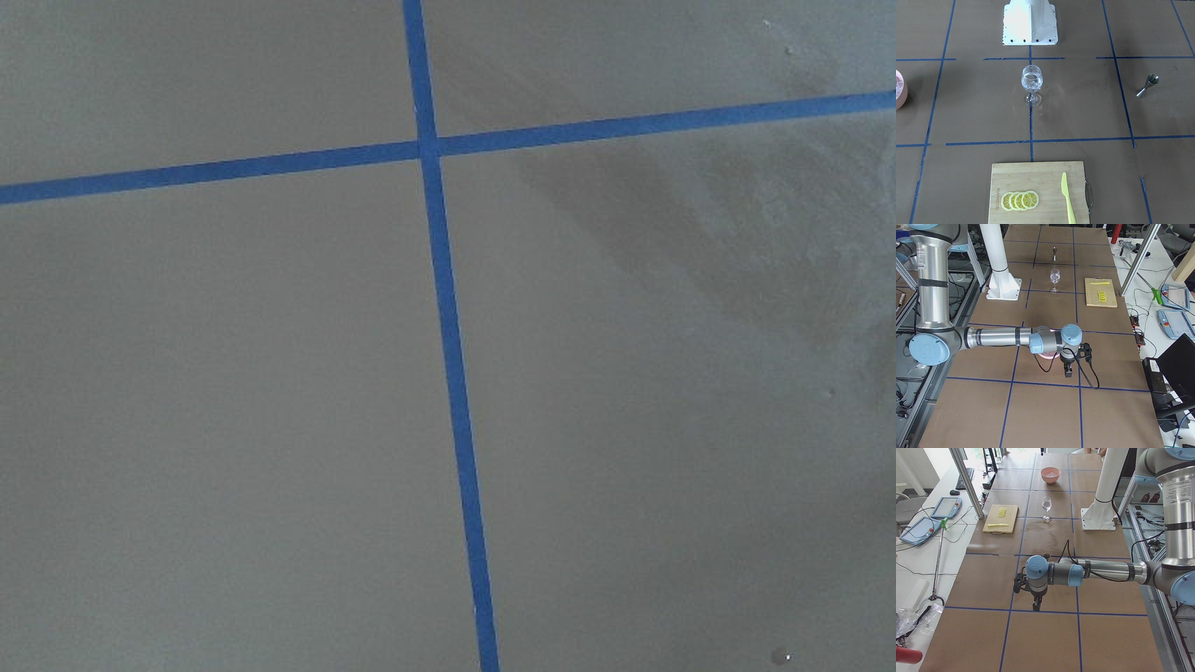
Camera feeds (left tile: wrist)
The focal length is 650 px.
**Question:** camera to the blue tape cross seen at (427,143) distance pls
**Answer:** Approximately 35.4 centimetres.

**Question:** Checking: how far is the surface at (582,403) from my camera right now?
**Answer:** About 35.9 centimetres.

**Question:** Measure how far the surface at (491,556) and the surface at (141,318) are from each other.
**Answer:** That's roughly 23.0 centimetres.

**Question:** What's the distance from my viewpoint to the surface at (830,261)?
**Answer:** Somewhere near 36.3 centimetres.

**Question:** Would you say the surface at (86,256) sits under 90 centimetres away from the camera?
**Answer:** Yes

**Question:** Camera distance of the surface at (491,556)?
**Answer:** Looks like 35.8 centimetres.

